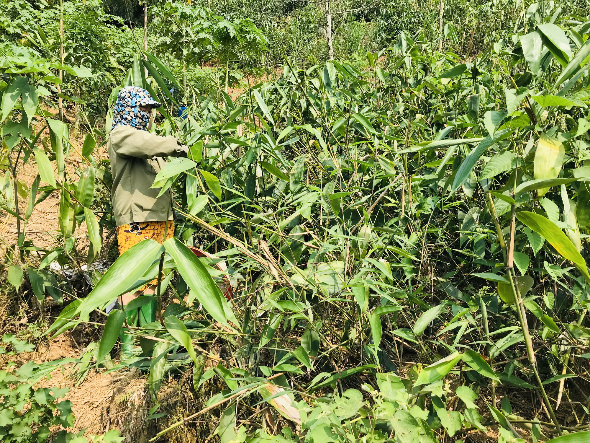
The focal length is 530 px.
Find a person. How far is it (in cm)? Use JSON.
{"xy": [136, 187], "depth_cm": 346.5}
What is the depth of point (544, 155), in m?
1.942
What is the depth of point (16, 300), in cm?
373.3
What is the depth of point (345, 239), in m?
2.682
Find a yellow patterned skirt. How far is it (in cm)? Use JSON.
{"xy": [142, 234], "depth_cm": 354.1}
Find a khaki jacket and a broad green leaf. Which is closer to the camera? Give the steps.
Khaki jacket: pixel (139, 174), depth ≈ 346.3 cm
Broad green leaf: pixel (200, 281), depth ≈ 166.8 cm
Compare the depths: 166.8 < 346.3
Closer to the camera: broad green leaf
